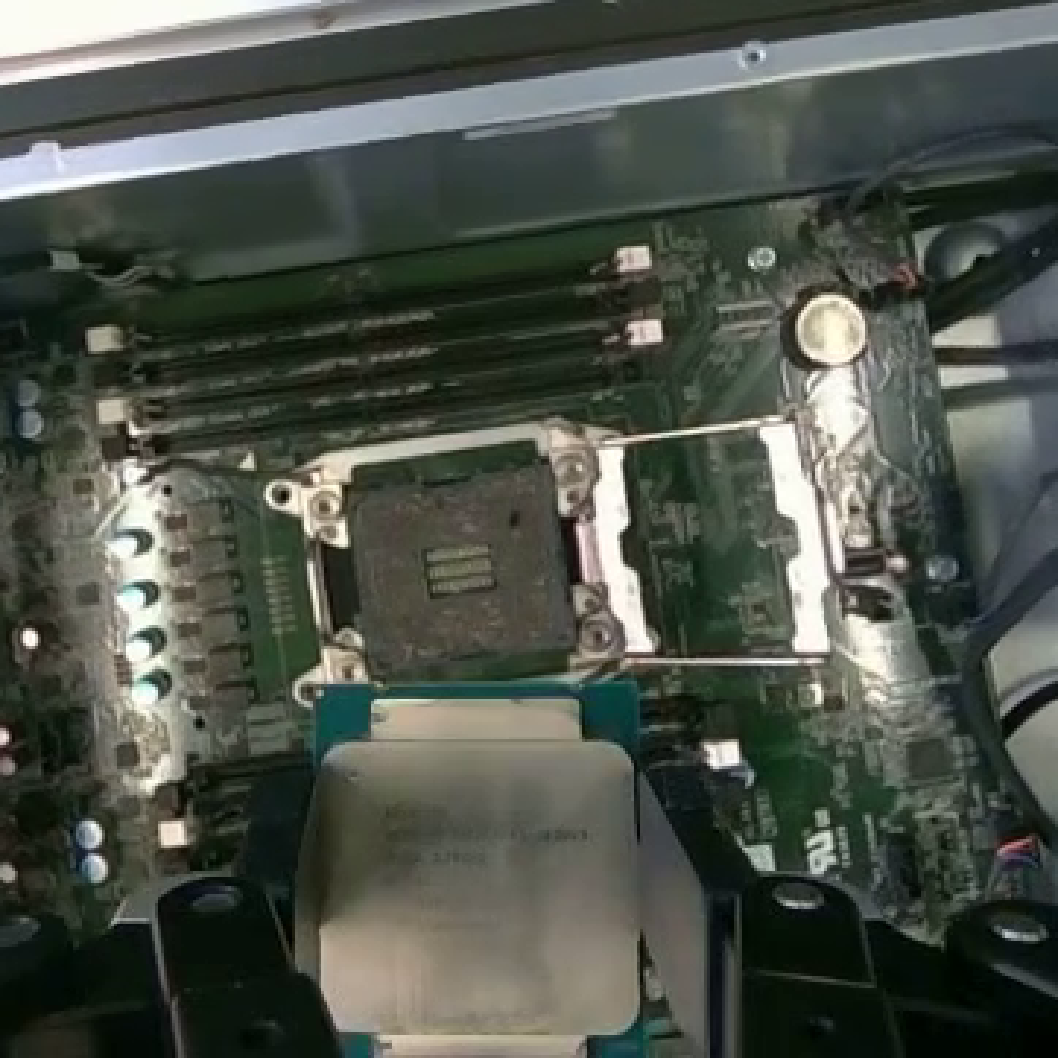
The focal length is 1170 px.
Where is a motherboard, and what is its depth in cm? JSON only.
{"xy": [165, 504], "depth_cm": 33.0}
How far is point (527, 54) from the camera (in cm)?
18.7
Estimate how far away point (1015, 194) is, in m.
0.346
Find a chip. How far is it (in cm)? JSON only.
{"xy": [463, 574], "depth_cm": 32.4}
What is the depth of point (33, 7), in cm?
36.9
